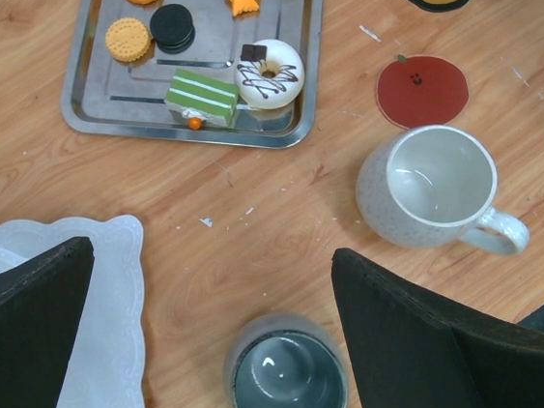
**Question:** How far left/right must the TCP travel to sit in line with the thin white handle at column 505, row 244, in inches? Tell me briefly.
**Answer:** Probably 8.7 in right.

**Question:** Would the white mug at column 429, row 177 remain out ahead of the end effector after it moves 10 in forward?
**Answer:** no

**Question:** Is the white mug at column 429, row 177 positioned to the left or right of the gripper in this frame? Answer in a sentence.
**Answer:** I'd say right.

